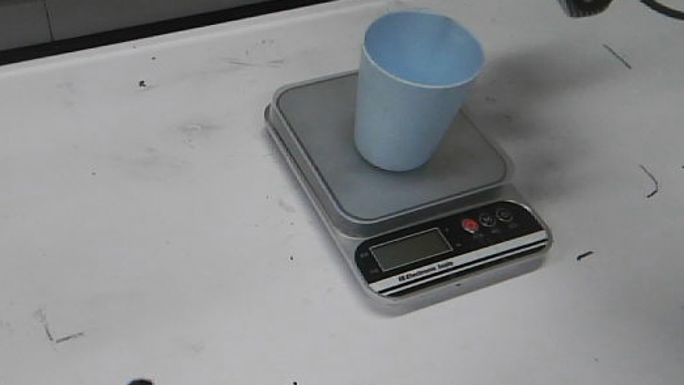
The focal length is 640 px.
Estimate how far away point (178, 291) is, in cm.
42.5
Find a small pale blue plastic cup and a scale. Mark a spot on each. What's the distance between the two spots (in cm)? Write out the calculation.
Small pale blue plastic cup: pixel (420, 67), depth ≈ 43.7 cm
Scale: pixel (432, 232), depth ≈ 44.0 cm
Difference across the image ≈ 11.2 cm
Depth difference = 44.0 - 43.7 = 0.3 cm
Straight-line distance = √(difference across the image² + depth difference²) = √(11.2² + 0.3²) = 11.2 cm
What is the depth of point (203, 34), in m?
0.589
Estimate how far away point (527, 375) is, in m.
0.407
